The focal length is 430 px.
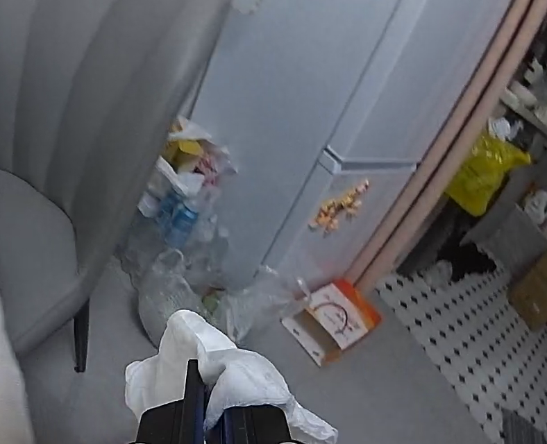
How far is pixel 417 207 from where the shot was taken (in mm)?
1302

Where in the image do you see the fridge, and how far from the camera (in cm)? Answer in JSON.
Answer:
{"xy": [348, 28], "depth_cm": 86.4}

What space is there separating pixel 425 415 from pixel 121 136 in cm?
126.9

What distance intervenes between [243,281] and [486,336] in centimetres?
135.7

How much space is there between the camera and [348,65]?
0.887 meters

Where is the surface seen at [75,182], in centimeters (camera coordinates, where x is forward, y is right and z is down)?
(63.9, -31.8, -6.9)

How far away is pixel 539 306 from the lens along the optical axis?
2.140 m

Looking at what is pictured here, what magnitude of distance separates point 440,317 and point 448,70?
1153 millimetres

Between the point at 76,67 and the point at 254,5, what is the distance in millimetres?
508

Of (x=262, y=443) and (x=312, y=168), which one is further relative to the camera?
(x=312, y=168)

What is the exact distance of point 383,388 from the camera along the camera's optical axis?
128.4 centimetres

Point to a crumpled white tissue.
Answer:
(166, 376)

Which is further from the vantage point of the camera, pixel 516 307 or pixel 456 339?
pixel 516 307

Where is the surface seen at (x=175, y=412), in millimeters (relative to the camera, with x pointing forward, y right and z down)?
(91, -22, 44)

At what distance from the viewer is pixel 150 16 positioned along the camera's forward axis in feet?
1.790

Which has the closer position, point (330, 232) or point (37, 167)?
point (37, 167)

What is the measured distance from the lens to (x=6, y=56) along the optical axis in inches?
23.47

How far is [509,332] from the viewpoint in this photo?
1.993 meters

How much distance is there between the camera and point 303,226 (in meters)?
1.041
